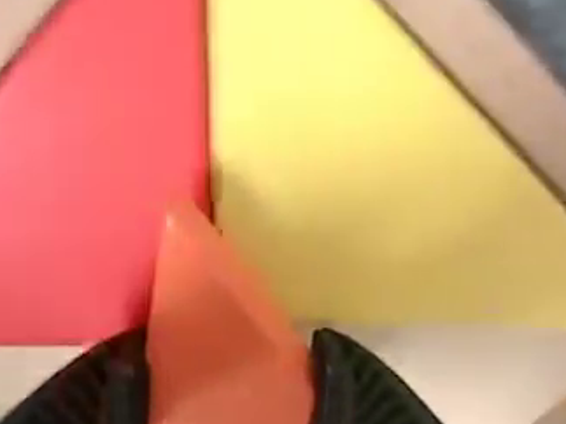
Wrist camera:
> How far is the spot at pixel (372, 268) from me, looking through this camera?
The distance from the camera to the spot at pixel (372, 268) is 4.8 in.
> Need depth of the spot at pixel (240, 410) from the camera.
In camera coordinates, the spot at pixel (240, 410) has a depth of 4.7 in.
> Report the depth value at the spot at pixel (474, 275).
The depth at the spot at pixel (474, 275) is 4.8 in.
> Estimate depth: the spot at pixel (146, 174).
Seen from the camera, the spot at pixel (146, 174) lies at a depth of 4.5 in.
